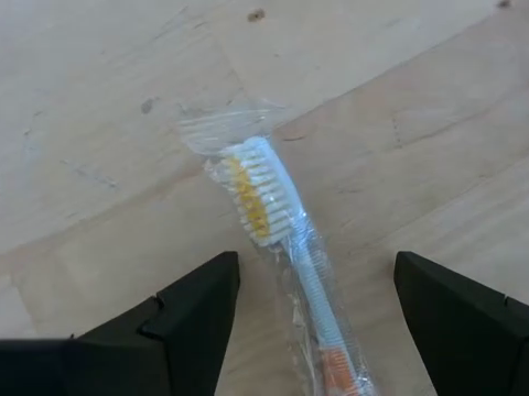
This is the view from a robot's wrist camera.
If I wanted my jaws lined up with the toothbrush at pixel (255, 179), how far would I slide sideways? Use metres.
0.018 metres to the left
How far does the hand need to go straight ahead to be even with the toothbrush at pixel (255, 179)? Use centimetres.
0.6 centimetres
